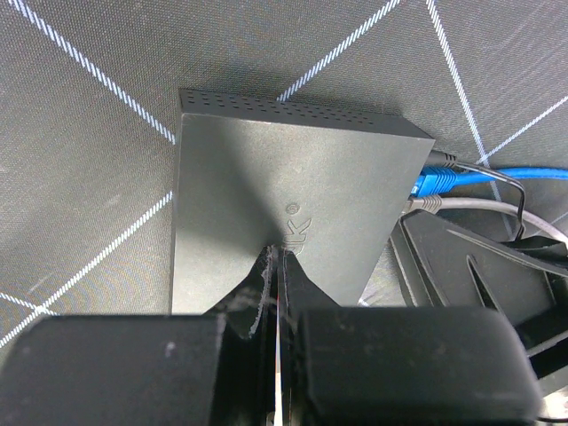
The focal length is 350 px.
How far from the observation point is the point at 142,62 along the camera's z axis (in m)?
0.117

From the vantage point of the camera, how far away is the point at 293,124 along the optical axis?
4.71 inches

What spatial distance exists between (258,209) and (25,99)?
87mm

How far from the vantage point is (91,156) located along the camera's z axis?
0.427 feet

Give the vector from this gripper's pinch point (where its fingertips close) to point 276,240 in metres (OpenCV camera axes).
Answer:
(0.000, -0.007, 0.002)

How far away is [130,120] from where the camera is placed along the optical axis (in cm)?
12.7

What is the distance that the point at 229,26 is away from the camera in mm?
118

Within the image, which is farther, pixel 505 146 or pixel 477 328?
pixel 505 146

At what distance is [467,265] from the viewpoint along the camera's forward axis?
0.170m

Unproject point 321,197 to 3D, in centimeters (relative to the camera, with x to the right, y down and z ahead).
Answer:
(1.5, -0.7, 14.2)

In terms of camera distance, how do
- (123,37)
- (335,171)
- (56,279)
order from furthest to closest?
(56,279)
(335,171)
(123,37)

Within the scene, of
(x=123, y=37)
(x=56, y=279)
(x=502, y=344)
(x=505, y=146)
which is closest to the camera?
(x=502, y=344)

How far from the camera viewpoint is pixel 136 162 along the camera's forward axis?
13.7 cm

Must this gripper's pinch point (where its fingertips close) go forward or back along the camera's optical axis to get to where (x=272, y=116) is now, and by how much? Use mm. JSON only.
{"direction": "back", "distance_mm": 29}

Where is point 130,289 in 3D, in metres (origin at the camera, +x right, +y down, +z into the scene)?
(-0.078, 0.038, 0.175)

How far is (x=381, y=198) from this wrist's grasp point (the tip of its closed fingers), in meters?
0.052

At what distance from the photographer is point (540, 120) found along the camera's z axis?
0.608 feet

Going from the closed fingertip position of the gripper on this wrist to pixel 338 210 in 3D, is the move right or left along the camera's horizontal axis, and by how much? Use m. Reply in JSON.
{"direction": "right", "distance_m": 0.026}

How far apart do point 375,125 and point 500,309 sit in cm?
11.0

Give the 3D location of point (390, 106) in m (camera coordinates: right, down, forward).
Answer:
(0.047, -0.048, 0.155)

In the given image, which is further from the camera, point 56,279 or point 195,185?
point 56,279

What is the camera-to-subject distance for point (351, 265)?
17.3 centimetres

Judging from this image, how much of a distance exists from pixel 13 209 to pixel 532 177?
0.264 m

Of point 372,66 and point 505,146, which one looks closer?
point 372,66

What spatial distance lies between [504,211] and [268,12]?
0.189m

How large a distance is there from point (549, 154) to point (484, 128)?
6.1 centimetres

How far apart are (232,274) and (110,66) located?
94mm
